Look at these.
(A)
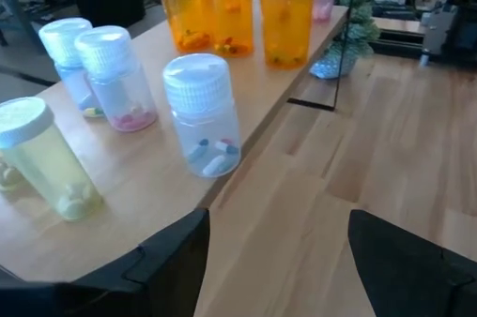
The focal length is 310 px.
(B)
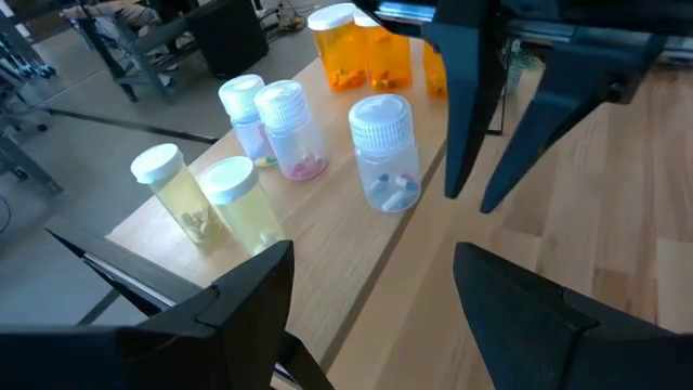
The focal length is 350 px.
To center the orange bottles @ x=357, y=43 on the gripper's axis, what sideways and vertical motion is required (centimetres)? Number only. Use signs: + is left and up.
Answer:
(0.3, 7.8)
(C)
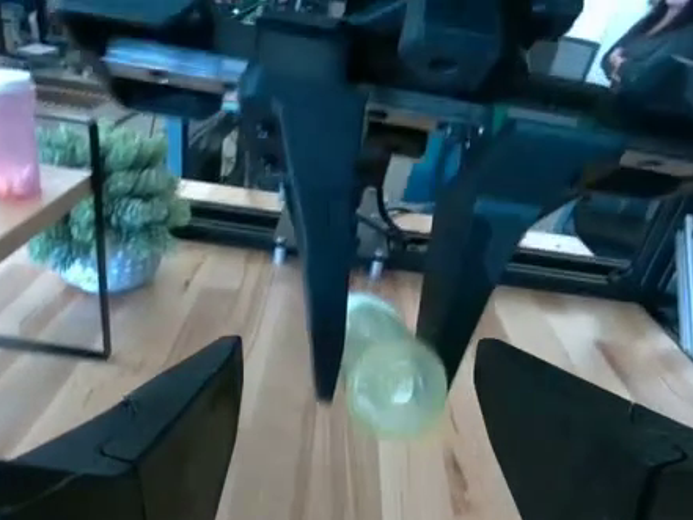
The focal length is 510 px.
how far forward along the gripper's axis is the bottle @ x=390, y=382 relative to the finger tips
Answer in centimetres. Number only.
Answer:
1.1
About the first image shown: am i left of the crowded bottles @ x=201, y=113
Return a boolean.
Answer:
False
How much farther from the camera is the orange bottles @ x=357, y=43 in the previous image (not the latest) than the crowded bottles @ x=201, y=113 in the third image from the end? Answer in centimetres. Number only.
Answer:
16.2
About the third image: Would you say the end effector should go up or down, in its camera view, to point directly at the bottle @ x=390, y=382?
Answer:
down
